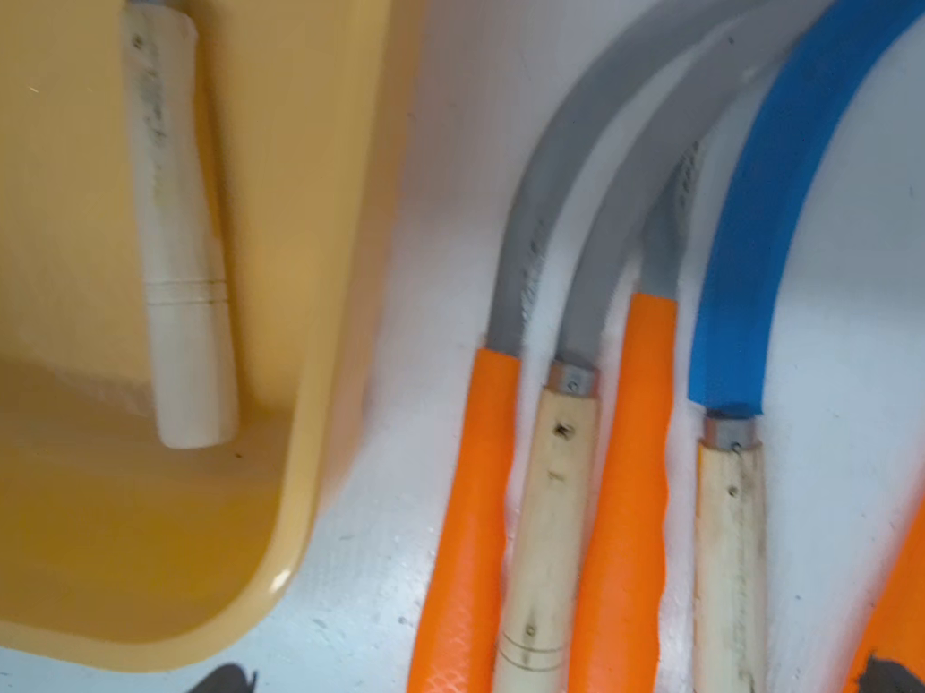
fingertips to the blue blade near x=788, y=164: 81 mm to the right; 51 mm up; 118 mm forward
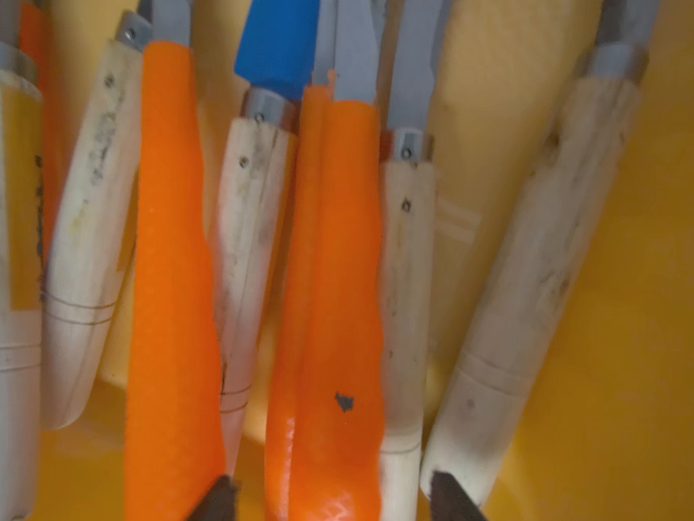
fingertips to the orange handle near x=332, y=317: 5 mm to the right; 37 mm up; 22 mm forward
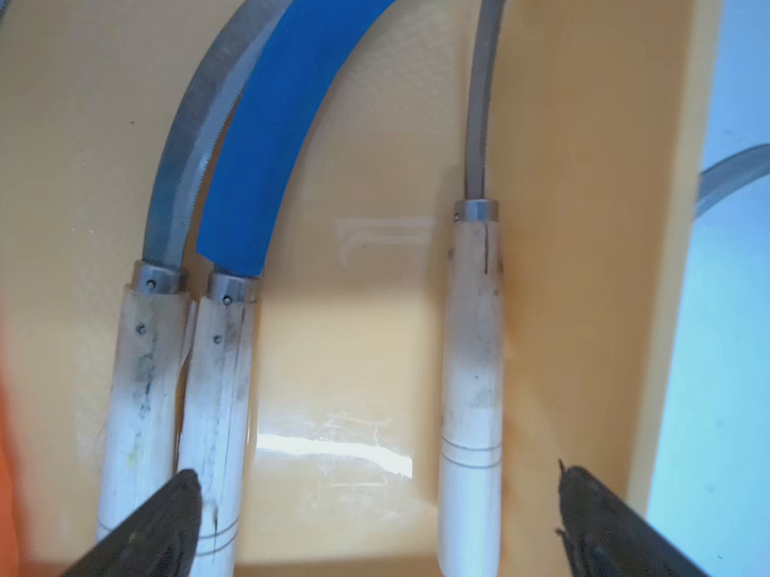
fingertips to the blue-bladed sickle near x=287, y=119: 21 mm to the left; 72 mm up; 72 mm forward
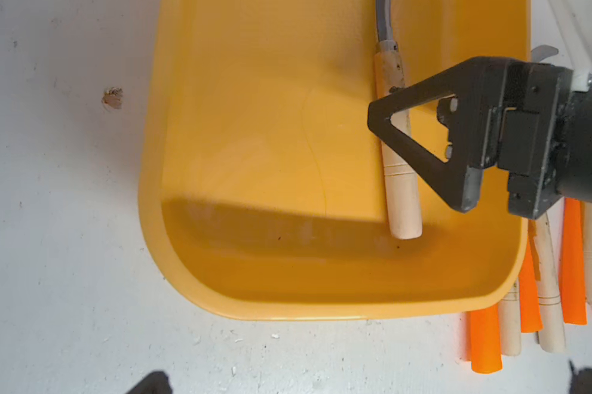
fingertips to the shallow yellow tray near x=270, y=19: 45 mm to the left; 37 mm up; 213 mm forward
